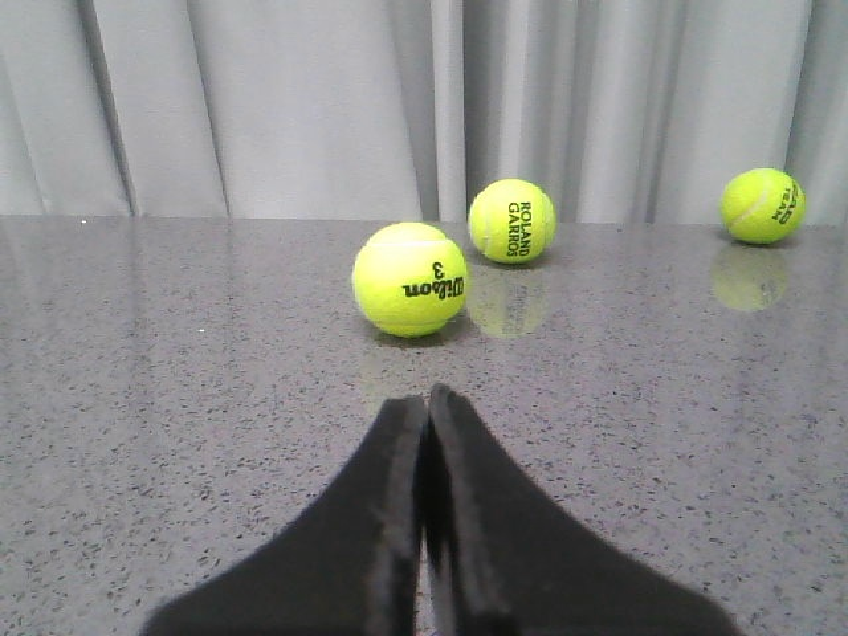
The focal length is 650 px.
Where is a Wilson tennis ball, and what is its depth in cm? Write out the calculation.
Position in the image: (411, 270)
Edges: (351, 280), (467, 280)
Size in the image = 467 - 351 = 116 px
Actual size ≈ 6.6 cm
Depth = focal length * actual size / size in the image = 650 * 6.6 / 116 = 37.0 cm
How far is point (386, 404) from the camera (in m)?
0.116
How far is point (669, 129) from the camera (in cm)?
62.8
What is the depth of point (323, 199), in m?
0.651
